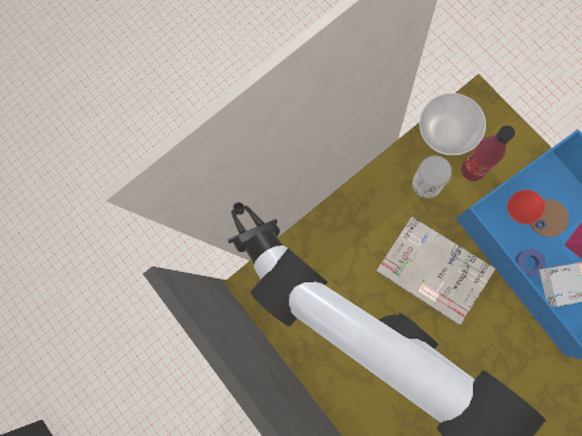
Query: Which is nearest the camera out of the box at [581, 284] and pixel [314, 150]?
Result: the box at [581, 284]
Query: How far from the camera would you say the bowl at [452, 124] is? (in inches)
Result: 41.4 in
Query: How far back from the lens is the book at [435, 271]? (in inches)
Result: 38.2 in
Query: Is pixel [86, 159] nearer than 100 in to the camera or not?
Result: yes
